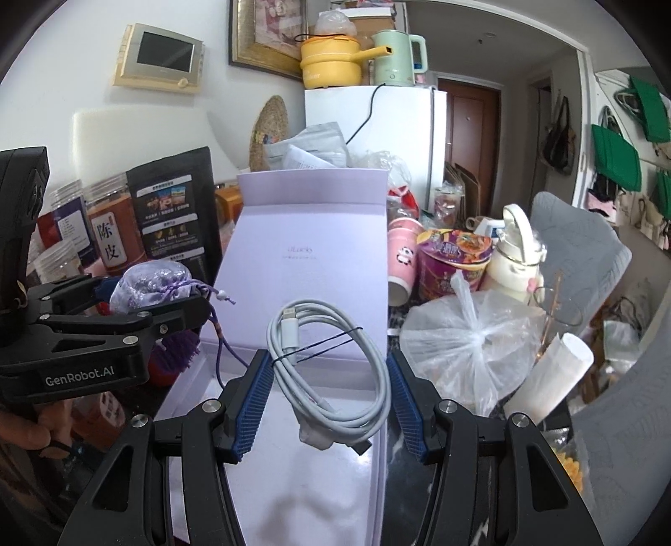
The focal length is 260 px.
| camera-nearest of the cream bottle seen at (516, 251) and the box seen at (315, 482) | box |
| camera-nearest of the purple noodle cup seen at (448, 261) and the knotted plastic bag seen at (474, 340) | knotted plastic bag |
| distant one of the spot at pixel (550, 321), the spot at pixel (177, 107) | spot at pixel (177, 107) |
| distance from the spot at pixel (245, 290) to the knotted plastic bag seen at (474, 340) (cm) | 26.6 |
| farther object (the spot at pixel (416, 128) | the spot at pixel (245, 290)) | spot at pixel (416, 128) |
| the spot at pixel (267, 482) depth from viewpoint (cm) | 19.6 |
